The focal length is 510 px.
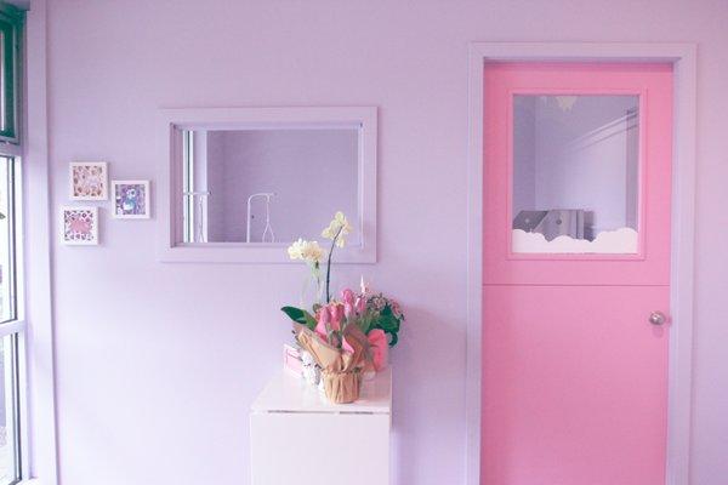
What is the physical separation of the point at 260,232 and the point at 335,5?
42.0 inches

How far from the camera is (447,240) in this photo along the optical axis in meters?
2.22

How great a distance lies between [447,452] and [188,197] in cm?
166

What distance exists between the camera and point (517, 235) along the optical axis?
7.47ft

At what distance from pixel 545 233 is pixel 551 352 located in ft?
1.75

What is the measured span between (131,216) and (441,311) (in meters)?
1.45

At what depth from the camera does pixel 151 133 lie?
2281 mm

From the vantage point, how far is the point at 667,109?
2242mm

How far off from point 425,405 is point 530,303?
0.65 m

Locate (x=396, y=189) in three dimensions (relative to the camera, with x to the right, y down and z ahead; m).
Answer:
(0.14, -0.23, 2.22)

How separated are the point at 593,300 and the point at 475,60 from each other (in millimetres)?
1182

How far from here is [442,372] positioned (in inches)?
87.9

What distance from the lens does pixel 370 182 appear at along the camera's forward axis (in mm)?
2211

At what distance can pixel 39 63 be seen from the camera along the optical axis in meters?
2.29

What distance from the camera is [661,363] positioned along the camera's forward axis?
225 cm

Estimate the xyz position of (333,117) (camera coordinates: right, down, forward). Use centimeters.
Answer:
(-14, -55, 221)

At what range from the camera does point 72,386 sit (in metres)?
2.33

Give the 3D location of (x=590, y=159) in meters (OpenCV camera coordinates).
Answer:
(1.02, -0.38, 2.28)
